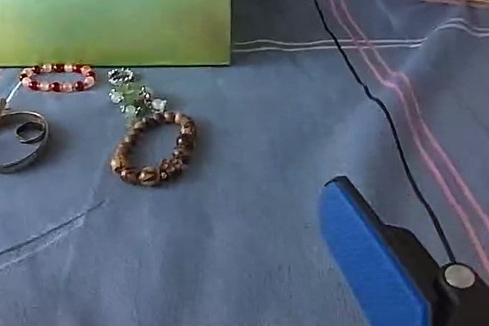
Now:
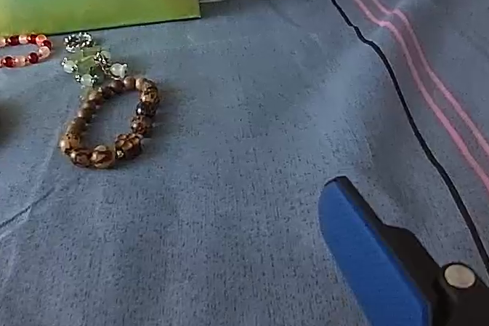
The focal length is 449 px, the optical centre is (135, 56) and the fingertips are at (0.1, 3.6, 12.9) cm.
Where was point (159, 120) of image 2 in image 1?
[196, 150]
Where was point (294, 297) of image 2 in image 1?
[306, 298]
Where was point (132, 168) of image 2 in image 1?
[173, 188]
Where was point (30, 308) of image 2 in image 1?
[87, 295]
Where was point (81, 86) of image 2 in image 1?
[125, 116]
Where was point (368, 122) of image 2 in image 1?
[372, 168]
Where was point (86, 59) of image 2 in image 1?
[130, 92]
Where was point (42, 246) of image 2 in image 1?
[96, 246]
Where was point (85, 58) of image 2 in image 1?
[130, 91]
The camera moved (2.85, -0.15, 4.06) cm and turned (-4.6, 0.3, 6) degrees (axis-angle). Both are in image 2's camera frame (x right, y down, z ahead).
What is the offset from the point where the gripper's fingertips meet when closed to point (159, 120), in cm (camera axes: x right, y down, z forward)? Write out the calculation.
Same point in image 1: (196, 150)
Lens distortion: small
With the camera's turn undone = (196, 150) rotated by (4.6, -0.3, -6) degrees = (200, 106)
Disparity in x = 200 − 159 = 41 px
Pixels from centre = 200 − 135 = 65 px
Depth = (focal length × move right − pixels from centre × move ahead) ÷ disparity = (449 × 2.85 − 65 × 4.06) ÷ 41 = (1279.65 − 263.9) ÷ 41 = 1015.75 ÷ 41 = 24.8 cm
Right of the camera = (x − centre x) × depth ÷ focal length = (159 − 135) × 24.8 ÷ 449 = 1.3 cm
Down from the camera = (y − centre y) × depth ÷ focal length = (120 − 56) × 24.8 ÷ 449 = 3.5 cm
From the fingertips = (right, down, depth) − fingertips = (1.3, 3.5, 24.8) − (0.1, 3.6, 12.9) = (1.2, -0.1, 11.9) cm
If I closed now, would that point be between the fingertips? no
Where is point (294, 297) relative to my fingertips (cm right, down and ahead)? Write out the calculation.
Same point in image 1: (306, 298)
Lens distortion: too large to triangulate
Depth by eye ≈ 13.7 cm
Right of the camera ≈ 5.7 cm
Down from the camera ≈ 8.7 cm
From the fingertips = (right, down, depth) − fingertips = (5.7, 8.7, 13.7) − (0.1, 3.6, 12.9) = (5.6, 5.1, 0.8) cm
If I closed now, would that point be between the fingertips? no
